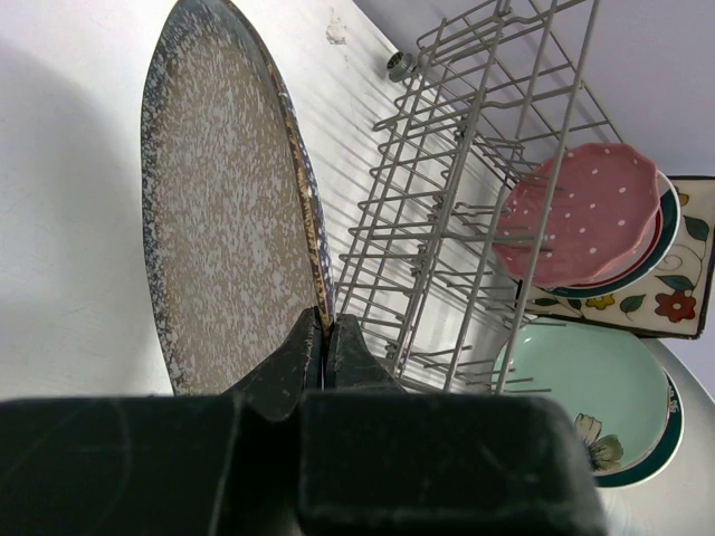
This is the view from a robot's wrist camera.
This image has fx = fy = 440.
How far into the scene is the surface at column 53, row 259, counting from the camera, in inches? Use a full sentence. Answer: The camera is separated from the surface at column 53, row 259 by 12.5 in.
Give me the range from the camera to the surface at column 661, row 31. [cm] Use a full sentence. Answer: Relative to the camera, the surface at column 661, row 31 sits at a depth of 40.9 cm.
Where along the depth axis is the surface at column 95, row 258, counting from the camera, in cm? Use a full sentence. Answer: The distance from the camera to the surface at column 95, row 258 is 33.5 cm.
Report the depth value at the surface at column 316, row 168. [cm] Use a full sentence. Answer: The surface at column 316, row 168 has a depth from the camera of 46.1 cm.
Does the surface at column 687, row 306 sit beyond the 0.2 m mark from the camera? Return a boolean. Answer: true
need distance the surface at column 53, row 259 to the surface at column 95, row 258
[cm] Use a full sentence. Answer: Measured point to point, the surface at column 53, row 259 and the surface at column 95, row 258 are 2.8 cm apart.
